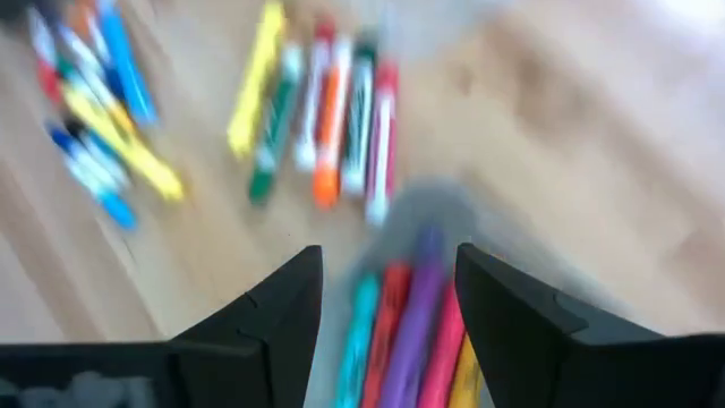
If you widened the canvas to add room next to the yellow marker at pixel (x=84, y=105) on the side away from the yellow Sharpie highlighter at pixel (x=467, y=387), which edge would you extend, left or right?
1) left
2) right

1)

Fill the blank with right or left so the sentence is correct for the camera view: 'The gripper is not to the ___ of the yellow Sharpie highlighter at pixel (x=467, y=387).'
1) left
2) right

2)

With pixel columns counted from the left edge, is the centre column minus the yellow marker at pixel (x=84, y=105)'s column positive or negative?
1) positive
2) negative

1)

